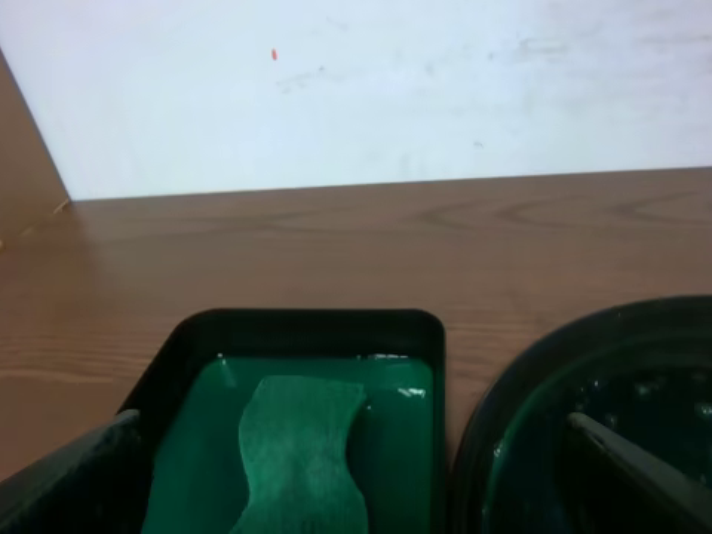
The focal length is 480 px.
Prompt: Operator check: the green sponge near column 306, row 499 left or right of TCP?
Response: left

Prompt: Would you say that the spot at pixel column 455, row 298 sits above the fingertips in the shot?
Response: yes

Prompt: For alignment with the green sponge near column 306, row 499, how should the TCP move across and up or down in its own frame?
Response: left: 23mm, down: 133mm

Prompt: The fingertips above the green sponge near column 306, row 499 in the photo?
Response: yes

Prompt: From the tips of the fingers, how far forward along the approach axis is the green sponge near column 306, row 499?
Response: 90mm

